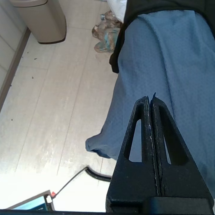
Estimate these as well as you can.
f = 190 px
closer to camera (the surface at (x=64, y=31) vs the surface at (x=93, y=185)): surface at (x=93, y=185)
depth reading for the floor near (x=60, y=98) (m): 1.116
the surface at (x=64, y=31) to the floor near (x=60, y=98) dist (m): 0.428
